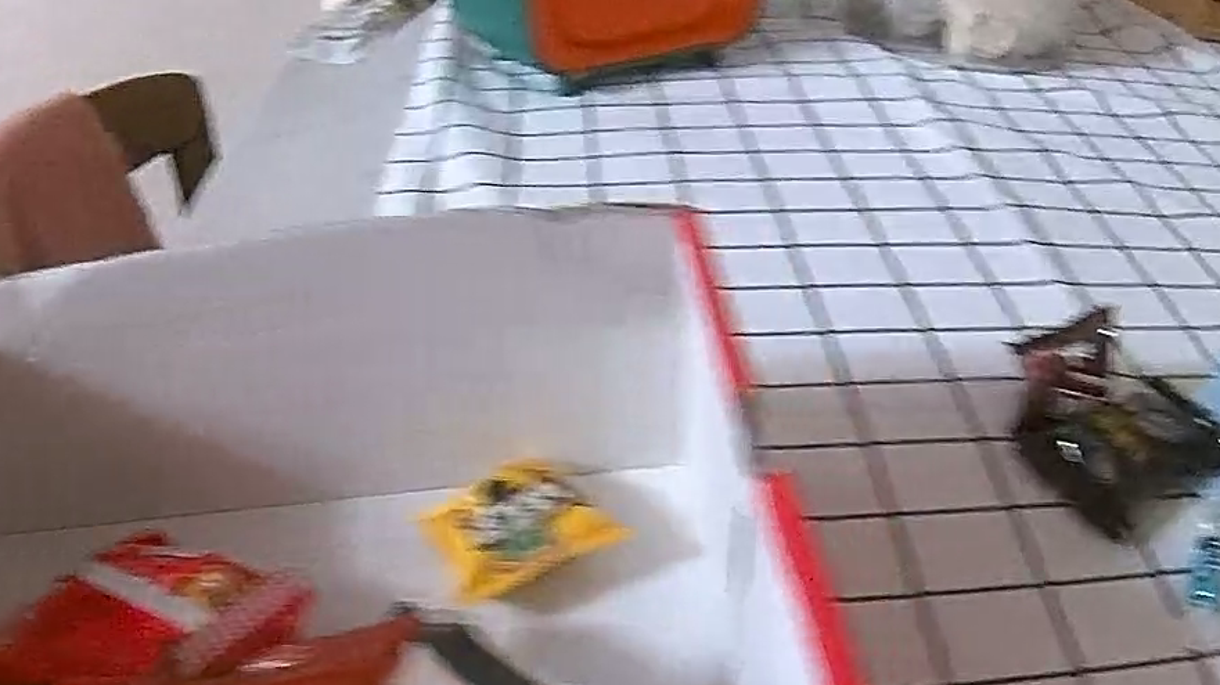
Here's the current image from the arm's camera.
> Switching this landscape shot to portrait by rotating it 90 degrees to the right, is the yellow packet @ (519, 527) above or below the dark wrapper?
above
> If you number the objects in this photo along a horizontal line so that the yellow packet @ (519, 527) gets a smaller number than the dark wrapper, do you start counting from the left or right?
left
